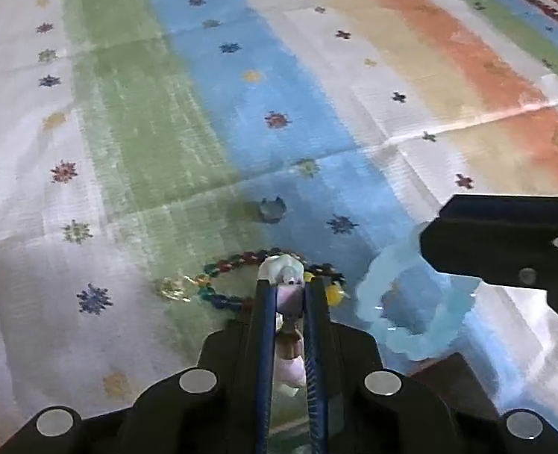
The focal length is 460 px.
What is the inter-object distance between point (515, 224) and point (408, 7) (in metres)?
0.582

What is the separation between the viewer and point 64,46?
0.424 m

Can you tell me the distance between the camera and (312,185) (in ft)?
1.206

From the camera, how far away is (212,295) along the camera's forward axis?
302 mm

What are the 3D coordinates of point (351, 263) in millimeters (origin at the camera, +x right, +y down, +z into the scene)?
(53, 27, 332)

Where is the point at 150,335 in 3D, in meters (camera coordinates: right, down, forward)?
(-0.081, 0.070, 0.277)

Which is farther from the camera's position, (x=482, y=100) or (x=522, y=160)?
(x=482, y=100)

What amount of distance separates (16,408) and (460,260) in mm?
252

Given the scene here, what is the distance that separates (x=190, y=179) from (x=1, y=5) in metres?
0.386

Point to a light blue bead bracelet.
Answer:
(403, 306)

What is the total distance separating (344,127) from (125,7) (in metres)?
0.306

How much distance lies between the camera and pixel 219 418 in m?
0.078

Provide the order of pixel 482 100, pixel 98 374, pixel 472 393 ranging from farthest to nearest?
1. pixel 482 100
2. pixel 98 374
3. pixel 472 393

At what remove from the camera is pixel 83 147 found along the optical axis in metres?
0.352

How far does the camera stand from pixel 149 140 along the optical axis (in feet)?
1.207

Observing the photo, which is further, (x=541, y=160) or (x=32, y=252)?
(x=541, y=160)

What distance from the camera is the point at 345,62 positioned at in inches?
18.66

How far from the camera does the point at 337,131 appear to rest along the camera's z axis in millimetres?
409
